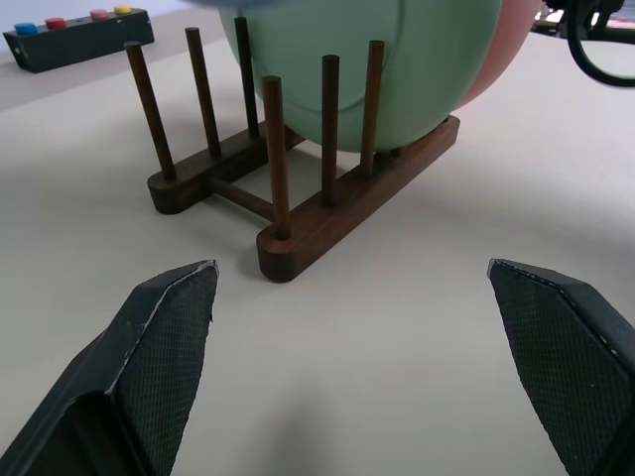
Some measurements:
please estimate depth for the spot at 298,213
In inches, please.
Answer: 8.9 in
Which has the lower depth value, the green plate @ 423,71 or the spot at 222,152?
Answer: The green plate @ 423,71
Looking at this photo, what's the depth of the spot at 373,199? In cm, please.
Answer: 25.5 cm
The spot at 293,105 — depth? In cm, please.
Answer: 27.5 cm
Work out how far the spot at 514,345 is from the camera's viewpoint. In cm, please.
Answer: 9.2 cm
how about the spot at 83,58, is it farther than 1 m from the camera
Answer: No
